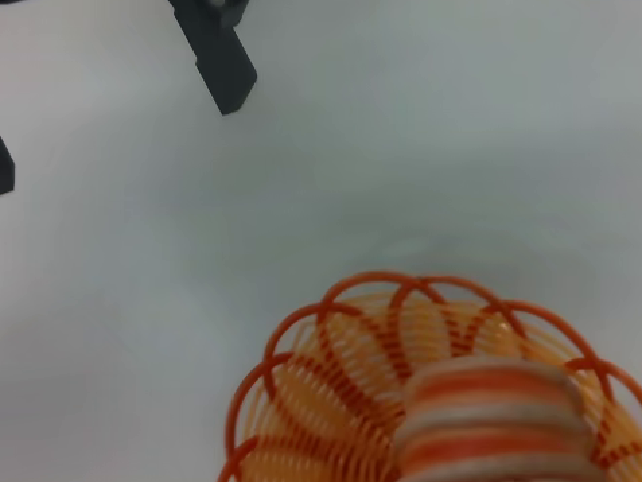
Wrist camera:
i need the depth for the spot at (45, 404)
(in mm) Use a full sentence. Looking through the camera, the spot at (45, 404) is about 269mm away.
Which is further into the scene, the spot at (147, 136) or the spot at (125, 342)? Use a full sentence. Checking the spot at (147, 136) against the spot at (125, 342), the farther from the camera turns out to be the spot at (147, 136).
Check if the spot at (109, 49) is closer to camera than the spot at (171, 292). nope
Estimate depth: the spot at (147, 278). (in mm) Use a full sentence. In camera coordinates, the spot at (147, 278) has a depth of 286mm.
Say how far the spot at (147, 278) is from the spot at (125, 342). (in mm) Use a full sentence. The distance of the spot at (147, 278) from the spot at (125, 342) is about 24mm.
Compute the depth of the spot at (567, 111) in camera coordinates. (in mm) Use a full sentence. Along the camera's viewing axis, the spot at (567, 111) is 293mm out.
